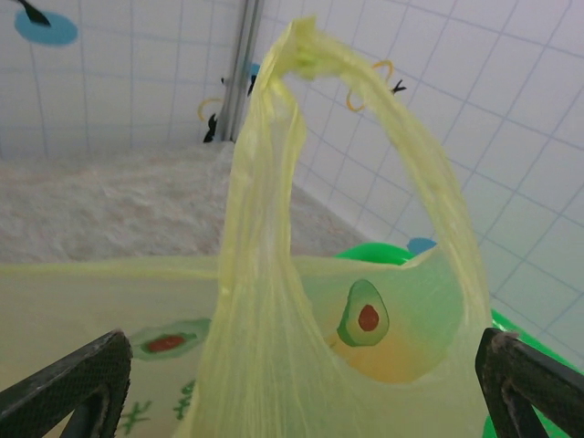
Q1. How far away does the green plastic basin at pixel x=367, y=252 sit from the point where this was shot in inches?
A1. 18

